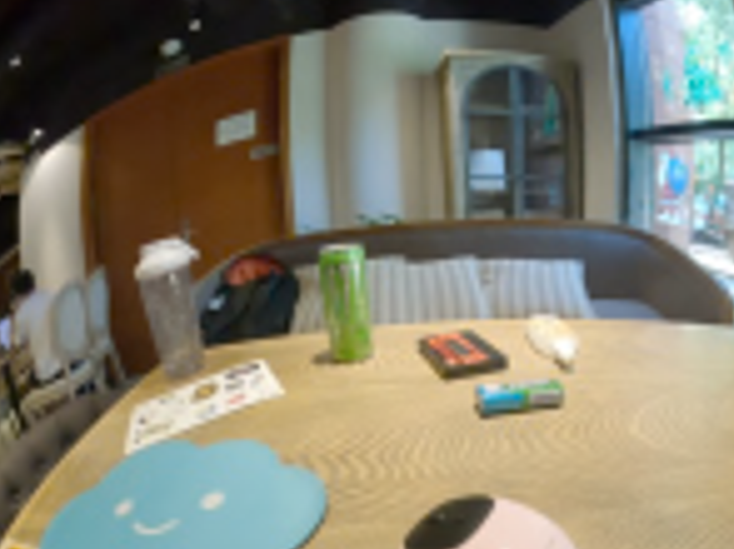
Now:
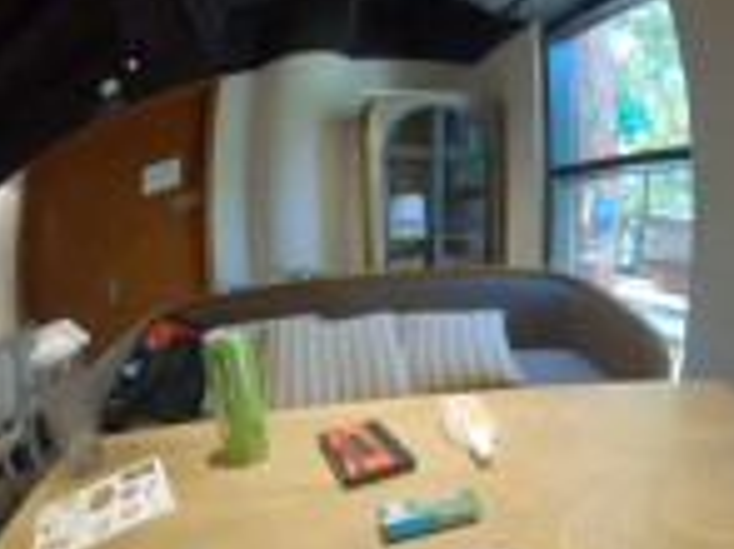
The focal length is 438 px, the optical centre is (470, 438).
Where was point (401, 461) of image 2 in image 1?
[495, 360]
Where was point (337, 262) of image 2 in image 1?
[418, 210]
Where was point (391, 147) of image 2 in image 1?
[470, 104]
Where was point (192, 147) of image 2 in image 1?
[267, 101]
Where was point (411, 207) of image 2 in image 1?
[491, 161]
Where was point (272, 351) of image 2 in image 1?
hidden
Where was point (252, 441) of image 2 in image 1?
[358, 342]
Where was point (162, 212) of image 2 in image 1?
[238, 161]
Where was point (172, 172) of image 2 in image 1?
[247, 124]
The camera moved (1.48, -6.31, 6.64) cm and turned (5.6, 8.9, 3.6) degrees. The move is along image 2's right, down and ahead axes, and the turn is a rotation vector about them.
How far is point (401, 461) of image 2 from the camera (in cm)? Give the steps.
Match in image 1: (495, 360)
Lens distortion: small
With the camera's turn undone = (495, 360) rotated by (-5.6, -8.9, -3.6) degrees = (423, 404)
Disparity in y = 404 - 461 = -57 px
Pixels from centre = 404 - 438 = -34 px
Depth = (focal length × move down - pixels from centre × move ahead) / disparity = (438 × (-6.31) - (-34) × 6.64) / (-57) = (-2763.78 - (-225.76)) / (-57) = -2538.02 / (-57) = 44.5 cm
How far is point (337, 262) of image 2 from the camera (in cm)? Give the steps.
Match in image 1: (418, 210)
Lens distortion: too large to triangulate
Depth by eye ≈ 256.0 cm
